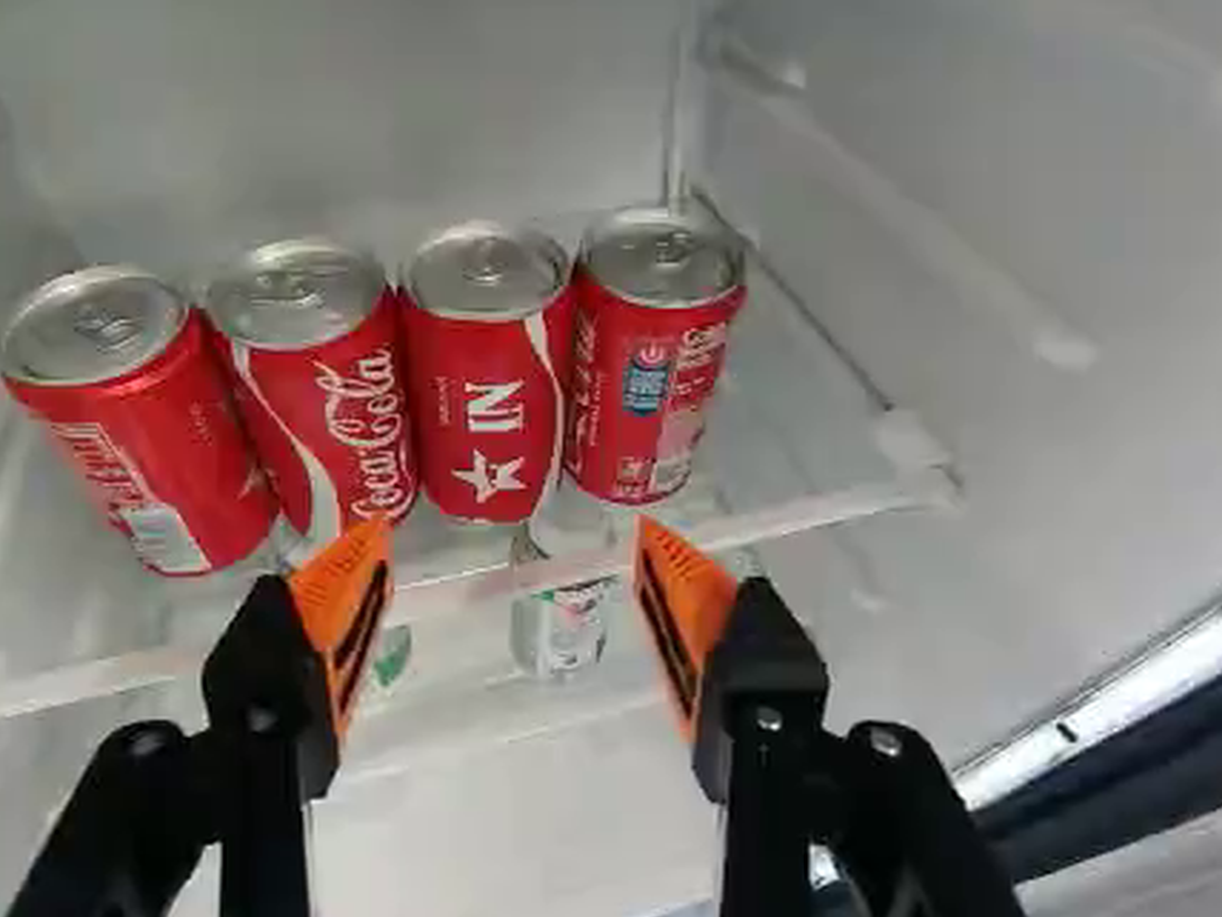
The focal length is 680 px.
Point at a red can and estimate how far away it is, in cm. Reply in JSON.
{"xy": [107, 355], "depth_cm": 19.0}
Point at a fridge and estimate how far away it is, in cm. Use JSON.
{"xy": [1003, 12], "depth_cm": 22.3}
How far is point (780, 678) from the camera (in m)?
0.125
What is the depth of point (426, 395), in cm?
22.6
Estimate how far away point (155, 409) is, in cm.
19.6
